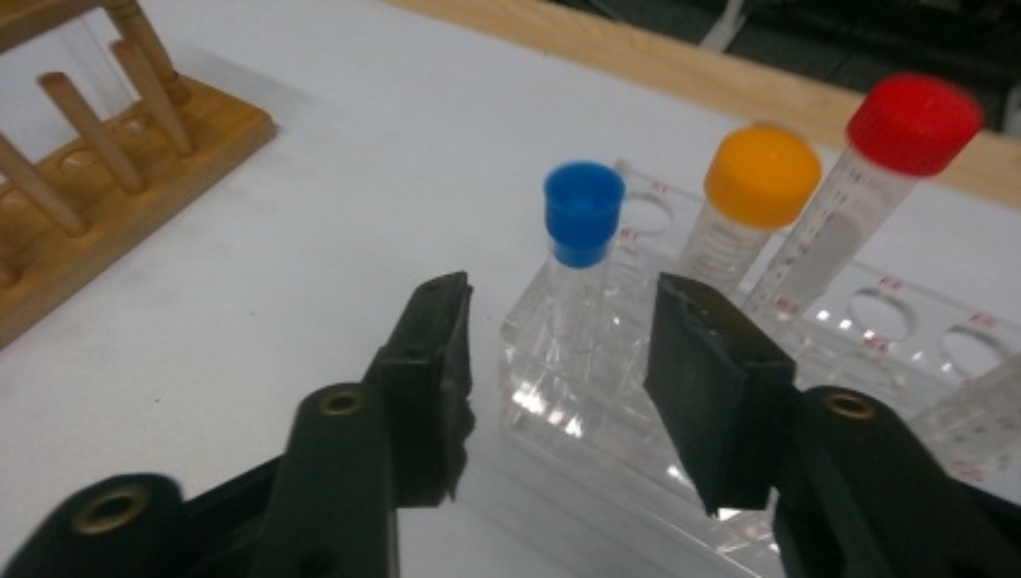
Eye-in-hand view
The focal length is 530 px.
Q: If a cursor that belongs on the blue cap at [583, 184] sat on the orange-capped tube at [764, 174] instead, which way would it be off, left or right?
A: right
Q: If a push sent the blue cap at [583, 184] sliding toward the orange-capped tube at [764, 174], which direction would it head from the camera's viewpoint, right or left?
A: right
